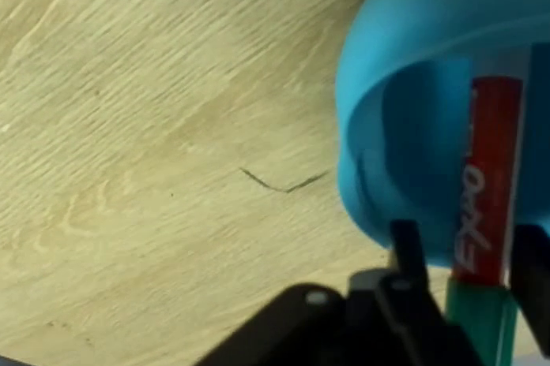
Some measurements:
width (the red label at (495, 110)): 1.4 cm
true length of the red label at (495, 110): 5.8 cm
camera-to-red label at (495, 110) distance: 16.1 cm
